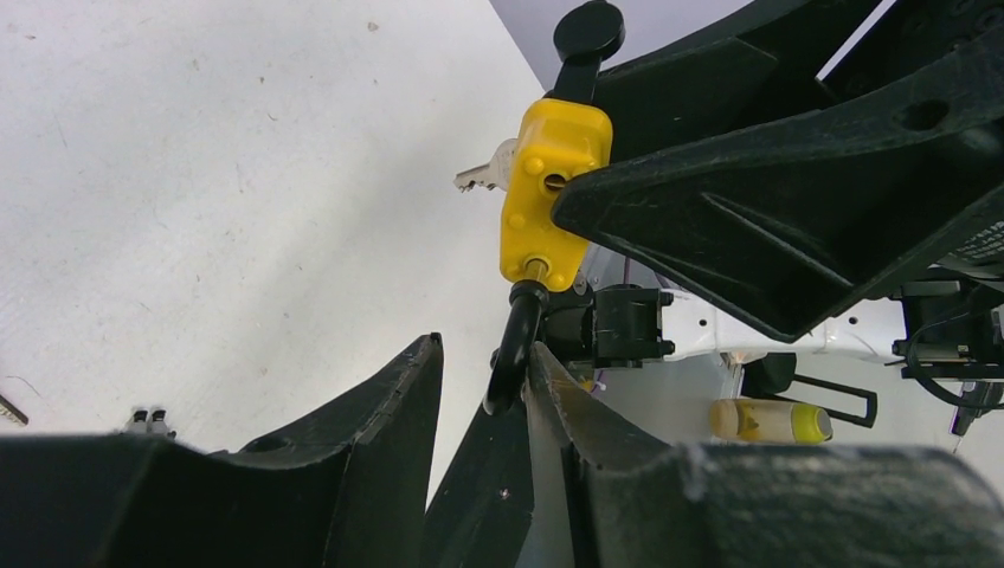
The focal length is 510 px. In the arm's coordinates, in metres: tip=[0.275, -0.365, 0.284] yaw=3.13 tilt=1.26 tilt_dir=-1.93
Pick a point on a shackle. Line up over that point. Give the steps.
Shackle: at (517, 337)
Spot straight below the gripper: (189, 375)
Error right in the picture ~ 0.001 m
Error up in the picture ~ 0.002 m
Picture right, in the arm's axes = (cos(yaw), sin(yaw)) = (cos(3.13), sin(3.13)) = (-1.000, 0.012)
Picture up, in the arm's axes = (-sin(yaw), cos(yaw)) = (-0.012, -1.000)
Move = error right * picture right + error up * picture up = 0.001 * (-1.000, 0.012) + 0.002 * (-0.012, -1.000) = (-0.001, -0.002) m
Target = tip + move = (0.275, -0.365) + (-0.001, -0.002) = (0.274, -0.367) m
Distance to move = sqrt((-0.001)**2 + (-0.002)**2) = 0.002 m
Already lined up (within 0.02 m)? 0.002 < 0.02, so yes
